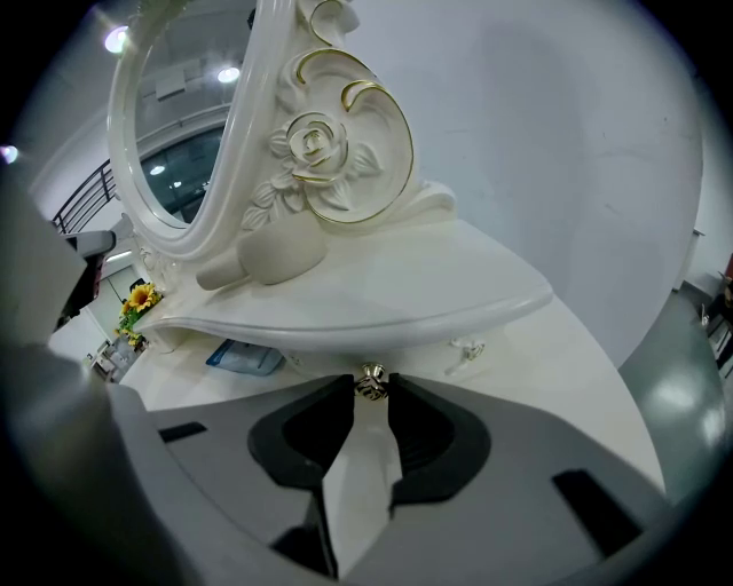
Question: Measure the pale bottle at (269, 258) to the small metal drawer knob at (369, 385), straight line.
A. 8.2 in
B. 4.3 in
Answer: B

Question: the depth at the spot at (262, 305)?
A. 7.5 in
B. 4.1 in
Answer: B

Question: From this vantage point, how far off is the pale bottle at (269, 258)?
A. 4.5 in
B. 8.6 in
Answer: A

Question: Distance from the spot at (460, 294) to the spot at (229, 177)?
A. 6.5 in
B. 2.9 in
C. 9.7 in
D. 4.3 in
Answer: C

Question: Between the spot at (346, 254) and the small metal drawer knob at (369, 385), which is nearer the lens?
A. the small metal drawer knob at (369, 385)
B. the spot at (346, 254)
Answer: A

